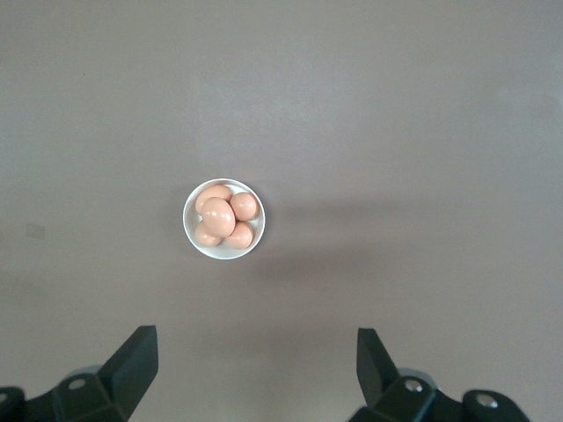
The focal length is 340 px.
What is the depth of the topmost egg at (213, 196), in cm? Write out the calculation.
Physical size ≈ 5.4 cm
Edges: (195, 205), (228, 189)
Apparent size = √((228 - 195)² + (205 - 189)²) = 37 px
Depth = focal length · physical size / apparent size = 340 · 5.4 / 37 = 49.6 cm
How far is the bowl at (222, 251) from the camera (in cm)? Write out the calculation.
Physical size ≈ 12.2 cm
Edges: (183, 218), (265, 218)
Apparent size = 265 - 183 = 82 px
Depth = focal length · physical size / apparent size = 340 · 12.2 / 82 = 50.6 cm
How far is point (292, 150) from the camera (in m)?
0.523
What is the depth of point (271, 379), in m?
0.591
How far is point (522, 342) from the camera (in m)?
0.575
